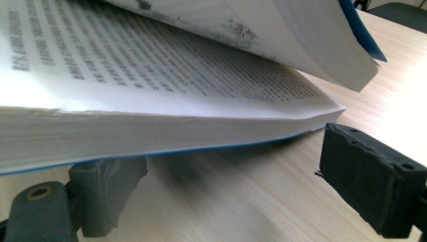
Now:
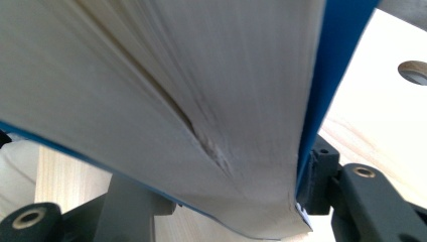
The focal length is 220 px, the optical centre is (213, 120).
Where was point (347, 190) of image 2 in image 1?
on the gripper
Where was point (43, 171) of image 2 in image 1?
out of view
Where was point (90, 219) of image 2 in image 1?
on the gripper
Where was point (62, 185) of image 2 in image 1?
out of view
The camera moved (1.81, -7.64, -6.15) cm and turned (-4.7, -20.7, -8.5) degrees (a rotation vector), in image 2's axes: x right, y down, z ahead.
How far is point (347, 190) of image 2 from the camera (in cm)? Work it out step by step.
Match in image 1: it moves with the camera, so can't triangulate
Depth ≈ 6.3 cm
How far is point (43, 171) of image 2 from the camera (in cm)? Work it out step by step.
Match in image 1: out of view, so can't triangulate
Depth ≈ 27.7 cm
